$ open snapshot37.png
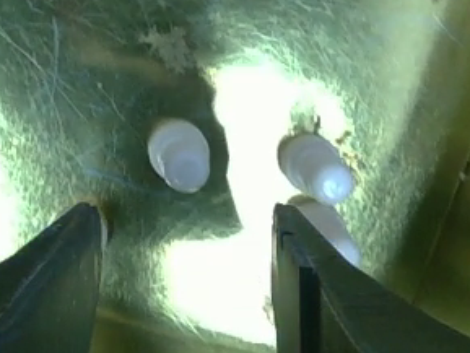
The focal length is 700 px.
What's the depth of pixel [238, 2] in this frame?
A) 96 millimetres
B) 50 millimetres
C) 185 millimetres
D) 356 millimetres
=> C
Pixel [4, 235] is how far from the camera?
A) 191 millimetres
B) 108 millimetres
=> A
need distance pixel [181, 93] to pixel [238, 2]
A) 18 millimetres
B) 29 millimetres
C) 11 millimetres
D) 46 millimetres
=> B
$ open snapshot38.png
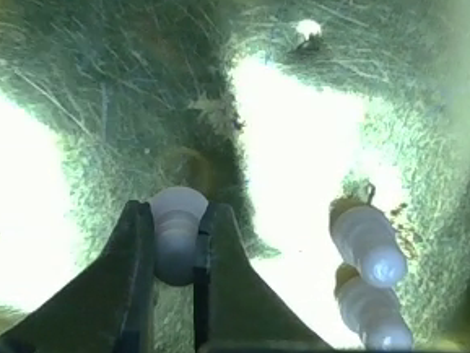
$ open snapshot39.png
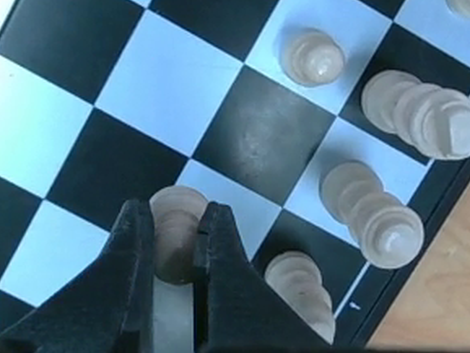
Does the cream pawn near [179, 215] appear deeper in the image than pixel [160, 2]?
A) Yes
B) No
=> B
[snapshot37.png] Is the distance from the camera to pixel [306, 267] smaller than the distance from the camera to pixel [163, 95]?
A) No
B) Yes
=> B
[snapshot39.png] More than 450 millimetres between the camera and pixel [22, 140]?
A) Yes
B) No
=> B
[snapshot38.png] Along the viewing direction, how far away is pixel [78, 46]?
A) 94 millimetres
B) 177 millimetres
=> B
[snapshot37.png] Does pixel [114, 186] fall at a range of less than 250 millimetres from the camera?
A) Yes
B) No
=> A
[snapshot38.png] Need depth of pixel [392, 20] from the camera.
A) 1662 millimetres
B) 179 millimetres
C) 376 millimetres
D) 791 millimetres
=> B
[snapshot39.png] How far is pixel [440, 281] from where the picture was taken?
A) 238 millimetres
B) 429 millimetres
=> A
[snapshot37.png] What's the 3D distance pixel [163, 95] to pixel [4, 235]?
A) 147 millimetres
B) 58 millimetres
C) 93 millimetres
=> B
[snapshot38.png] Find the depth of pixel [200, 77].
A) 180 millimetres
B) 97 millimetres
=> A
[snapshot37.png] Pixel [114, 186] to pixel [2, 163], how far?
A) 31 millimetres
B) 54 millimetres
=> A
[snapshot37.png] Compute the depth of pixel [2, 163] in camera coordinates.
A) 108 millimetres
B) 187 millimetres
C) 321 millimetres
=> B
